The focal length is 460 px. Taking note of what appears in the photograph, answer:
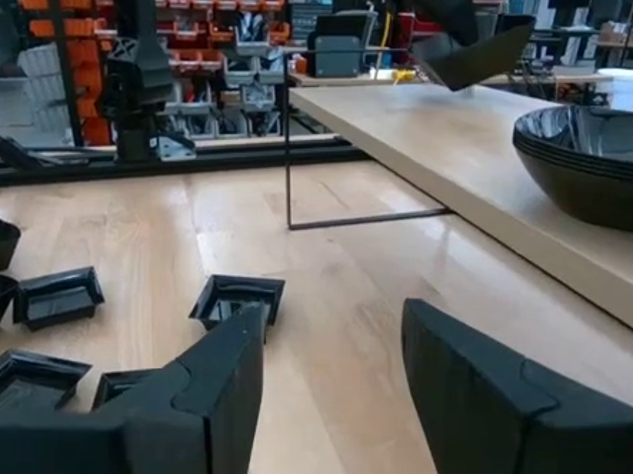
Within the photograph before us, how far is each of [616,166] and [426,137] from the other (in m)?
0.148

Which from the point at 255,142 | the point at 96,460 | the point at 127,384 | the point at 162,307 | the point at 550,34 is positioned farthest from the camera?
the point at 550,34

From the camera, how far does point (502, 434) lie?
68mm

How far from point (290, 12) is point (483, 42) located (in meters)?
2.060

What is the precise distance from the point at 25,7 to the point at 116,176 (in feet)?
6.795

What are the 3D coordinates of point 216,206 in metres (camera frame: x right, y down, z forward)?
(-0.129, -0.039, 0.594)

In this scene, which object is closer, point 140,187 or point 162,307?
point 162,307

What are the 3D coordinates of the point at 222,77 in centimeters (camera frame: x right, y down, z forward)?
(-43.5, -73.1, 212.3)

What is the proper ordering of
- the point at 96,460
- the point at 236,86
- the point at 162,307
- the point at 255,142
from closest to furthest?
the point at 96,460, the point at 162,307, the point at 255,142, the point at 236,86

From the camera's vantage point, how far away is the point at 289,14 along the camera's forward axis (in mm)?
2190

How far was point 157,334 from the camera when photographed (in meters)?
0.353

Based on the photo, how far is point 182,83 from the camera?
2.100 m

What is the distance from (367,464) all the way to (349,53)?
2.423 meters

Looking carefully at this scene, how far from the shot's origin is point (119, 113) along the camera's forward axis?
2.028ft

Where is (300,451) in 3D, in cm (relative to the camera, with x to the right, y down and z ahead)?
(-0.9, 12.2, 26.4)

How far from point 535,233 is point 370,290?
0.254m

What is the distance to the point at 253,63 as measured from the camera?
210.1 centimetres

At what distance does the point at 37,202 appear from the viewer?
23.14 inches

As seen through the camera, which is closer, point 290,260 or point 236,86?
point 290,260

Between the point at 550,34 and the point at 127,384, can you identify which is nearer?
the point at 127,384

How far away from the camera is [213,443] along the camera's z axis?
0.204 ft

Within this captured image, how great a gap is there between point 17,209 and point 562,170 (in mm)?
603

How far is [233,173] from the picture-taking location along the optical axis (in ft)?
2.359
